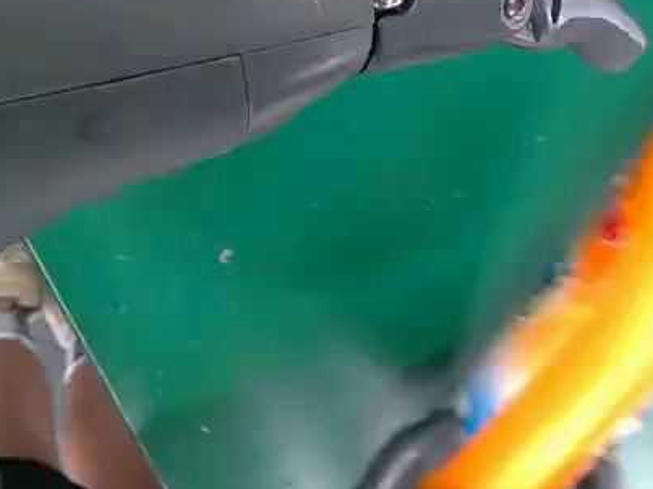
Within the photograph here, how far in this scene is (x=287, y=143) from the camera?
232mm

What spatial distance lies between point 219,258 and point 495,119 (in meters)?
0.113

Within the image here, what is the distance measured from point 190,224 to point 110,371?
0.074 meters

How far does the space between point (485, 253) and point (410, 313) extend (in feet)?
0.145

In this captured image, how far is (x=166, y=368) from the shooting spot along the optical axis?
0.289 m

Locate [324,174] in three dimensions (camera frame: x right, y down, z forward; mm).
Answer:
(0, -25, 247)

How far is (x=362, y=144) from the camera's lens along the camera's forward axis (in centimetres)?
24.3

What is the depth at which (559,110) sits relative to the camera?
0.262 metres

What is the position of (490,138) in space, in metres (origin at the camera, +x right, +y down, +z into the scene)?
(0.063, -0.041, 0.261)

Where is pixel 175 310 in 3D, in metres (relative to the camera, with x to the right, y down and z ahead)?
(-0.053, 0.023, 0.268)

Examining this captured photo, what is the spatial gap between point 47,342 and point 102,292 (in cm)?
93.1

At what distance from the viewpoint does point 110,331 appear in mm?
265

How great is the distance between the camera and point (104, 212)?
22.8 cm

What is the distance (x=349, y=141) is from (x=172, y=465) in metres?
0.183

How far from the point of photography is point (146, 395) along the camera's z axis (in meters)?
0.297

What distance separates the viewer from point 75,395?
104.0 cm

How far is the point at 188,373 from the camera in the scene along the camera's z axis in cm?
29.6
